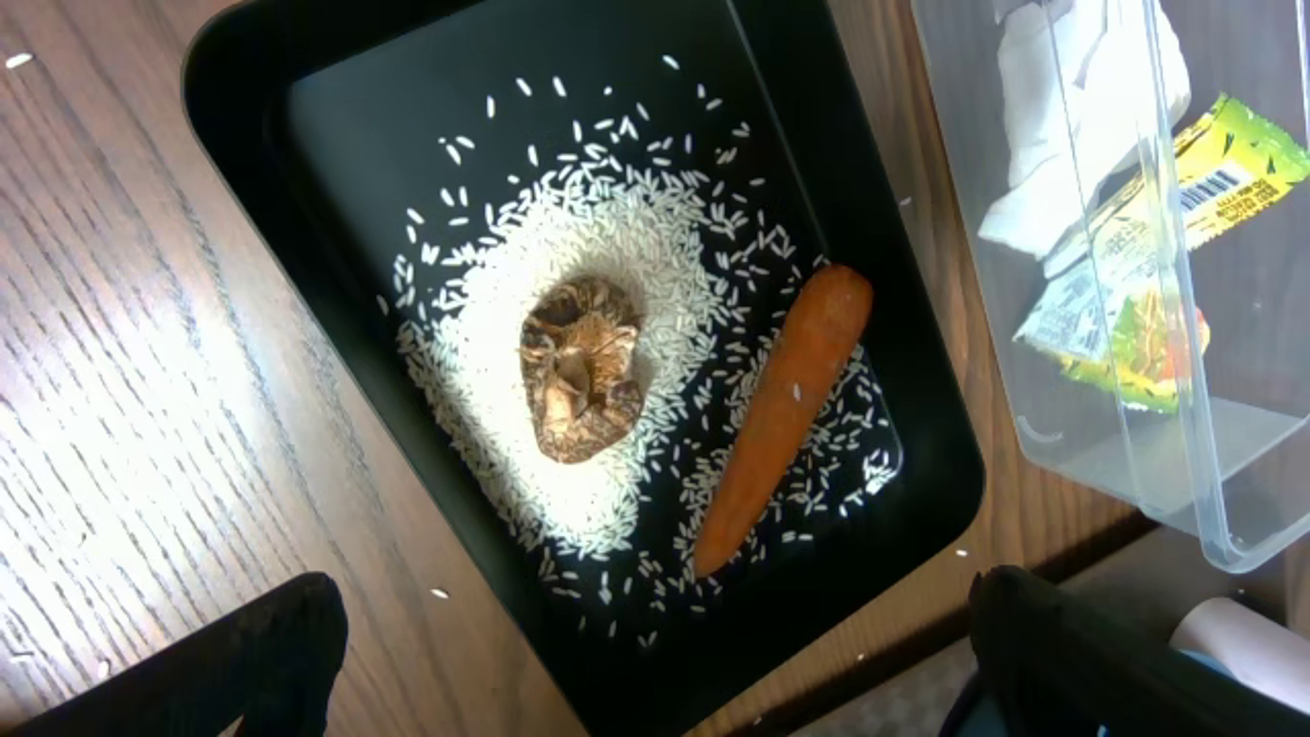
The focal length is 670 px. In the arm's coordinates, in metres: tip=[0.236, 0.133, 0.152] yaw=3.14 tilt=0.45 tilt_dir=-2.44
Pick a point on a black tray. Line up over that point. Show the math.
Black tray: pixel (301, 136)
Where the gripper would land: (507, 391)
Offset right in the image ≈ -0.062 m
Offset up in the image ≈ 0.086 m
Image right, in the arm's axes = (cos(yaw), sin(yaw)) = (cos(3.14), sin(3.14)) = (-1.000, 0.002)
Image up, in the arm's axes = (-sin(yaw), cos(yaw)) = (-0.002, -1.000)
Move = offset right × image right + offset up × image up = -0.062 × (-1.000, 0.002) + 0.086 × (-0.002, -1.000) = (0.062, -0.086) m
Target = tip + move = (0.236, 0.133) + (0.062, -0.086) = (0.298, 0.047) m
Length of the move = √(0.062² + (-0.086)²) = 0.106 m
Lined up to begin with (within 0.02 m)? 0.106 ≥ 0.02, so no
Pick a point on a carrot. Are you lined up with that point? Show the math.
Carrot: pixel (834, 304)
Where the gripper would land: (507, 391)
Offset right in the image ≈ 0.118 m
Offset up in the image ≈ 0.031 m
Image right, in the arm's axes = (cos(yaw), sin(yaw)) = (cos(3.14), sin(3.14)) = (-1.000, 0.002)
Image up, in the arm's axes = (-sin(yaw), cos(yaw)) = (-0.002, -1.000)
Move = offset right × image right + offset up × image up = 0.118 × (-1.000, 0.002) + 0.031 × (-0.002, -1.000) = (-0.118, -0.031) m
Target = tip + move = (0.236, 0.133) + (-0.118, -0.031) = (0.118, 0.102) m
Length of the move = √((-0.118)² + (-0.031)²) = 0.122 m
Lined up (within 0.02 m)? 0.122 ≥ 0.02, so no
